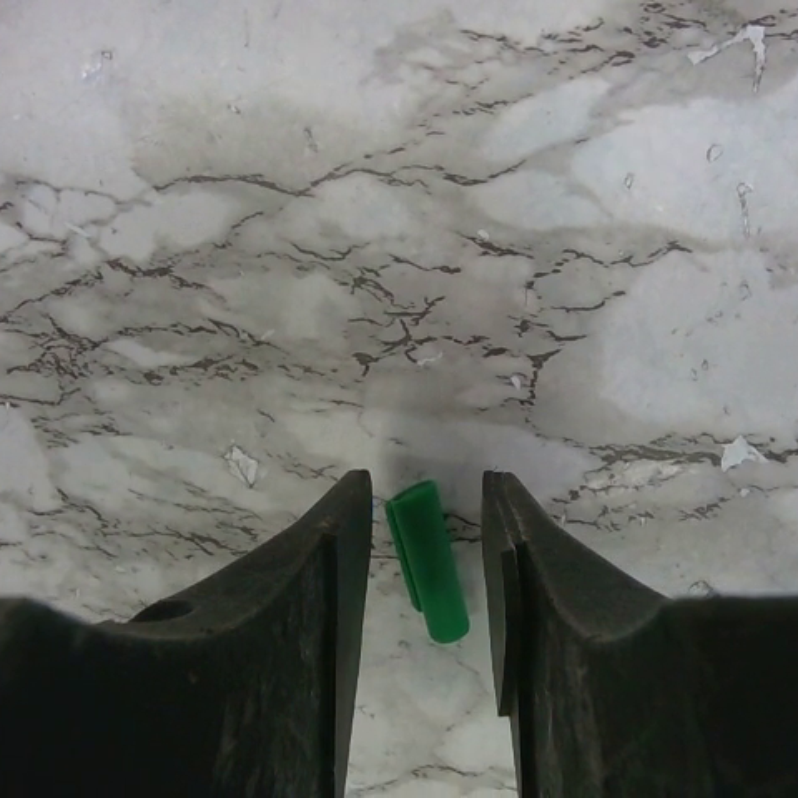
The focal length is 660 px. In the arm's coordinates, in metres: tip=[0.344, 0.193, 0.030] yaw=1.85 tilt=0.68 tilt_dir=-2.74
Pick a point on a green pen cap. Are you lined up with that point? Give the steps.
Green pen cap: pixel (414, 511)
Going straight down, the gripper lands at: (434, 463)
Offset right in the picture ~ -0.005 m
Offset up in the picture ~ -0.010 m
Picture right, in the arm's axes = (cos(yaw), sin(yaw)) = (cos(1.85), sin(1.85)) = (-0.276, 0.961)
Picture up, in the arm's axes = (-sin(yaw), cos(yaw)) = (-0.961, -0.276)
Move = offset right * picture right + offset up * picture up = -0.005 * (-0.276, 0.961) + (-0.010) * (-0.961, -0.276) = (0.011, -0.002) m
New position = tip + move = (0.344, 0.193) + (0.011, -0.002) = (0.355, 0.191) m
Distance to move = sqrt(0.011**2 + (-0.002)**2) = 0.011 m
Lined up (within 0.02 m)? 0.011 < 0.02, so yes
